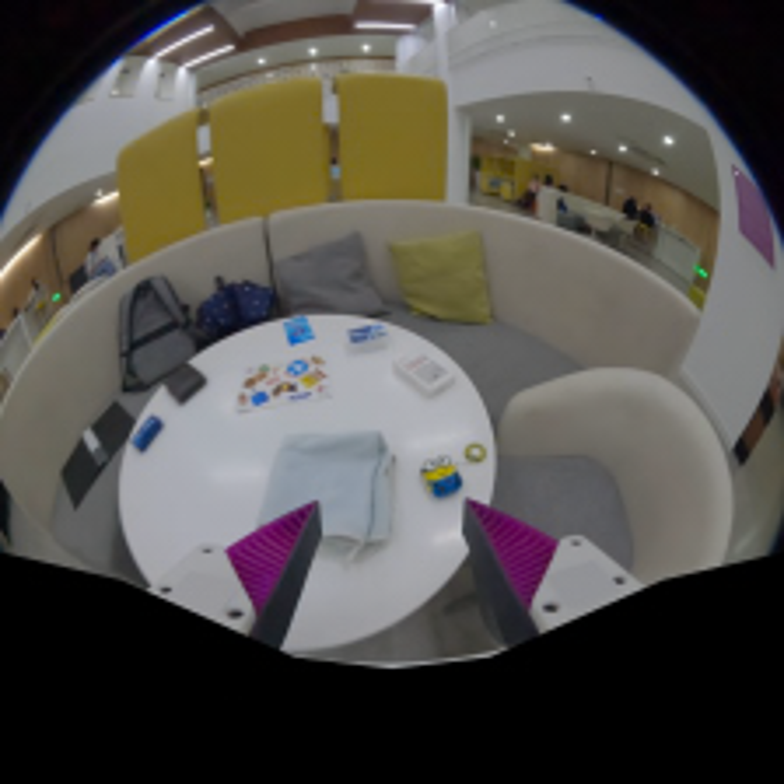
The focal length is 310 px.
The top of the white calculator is 1.0 inches above the tabletop.
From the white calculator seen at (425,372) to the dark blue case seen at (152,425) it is 25.0 inches.
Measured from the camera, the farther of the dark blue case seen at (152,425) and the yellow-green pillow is the yellow-green pillow.
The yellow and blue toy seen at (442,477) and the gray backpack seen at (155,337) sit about 50.0 inches from each other.
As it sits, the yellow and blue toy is 1.1 inches tall.
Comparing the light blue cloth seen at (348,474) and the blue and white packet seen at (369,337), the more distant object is the blue and white packet.
